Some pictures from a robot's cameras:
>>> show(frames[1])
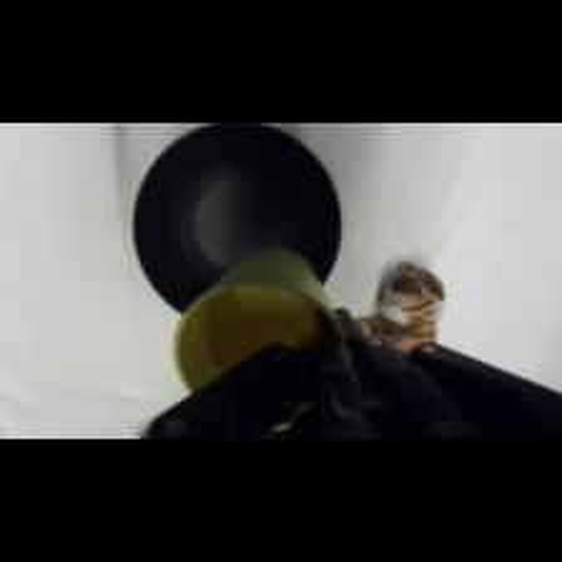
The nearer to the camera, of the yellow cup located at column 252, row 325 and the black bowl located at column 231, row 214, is the yellow cup.
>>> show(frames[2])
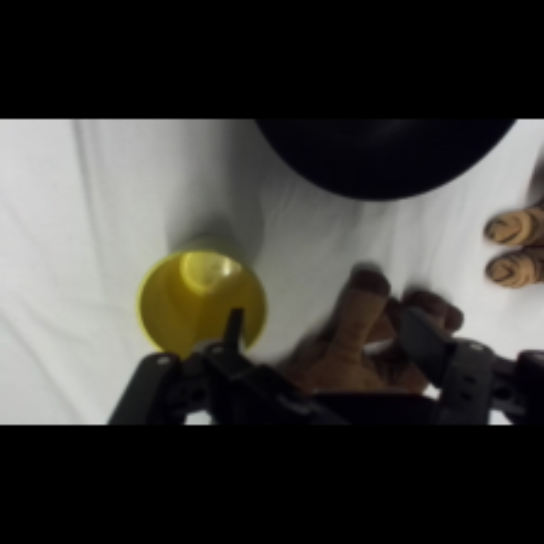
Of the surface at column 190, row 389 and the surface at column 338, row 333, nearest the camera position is the surface at column 190, row 389.
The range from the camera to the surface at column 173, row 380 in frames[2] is 0.098 meters.
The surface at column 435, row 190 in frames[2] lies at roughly 0.245 meters from the camera.
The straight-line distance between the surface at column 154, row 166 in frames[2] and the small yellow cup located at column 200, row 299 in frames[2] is 0.111 meters.
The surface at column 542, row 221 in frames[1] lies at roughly 0.355 meters from the camera.
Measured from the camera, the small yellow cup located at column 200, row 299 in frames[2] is 0.248 meters away.
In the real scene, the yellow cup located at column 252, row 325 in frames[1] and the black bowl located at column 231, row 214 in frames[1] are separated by 0.148 meters, point to point.
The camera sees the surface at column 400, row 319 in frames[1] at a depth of 0.312 meters.
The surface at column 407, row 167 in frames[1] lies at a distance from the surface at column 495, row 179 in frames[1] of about 0.104 meters.
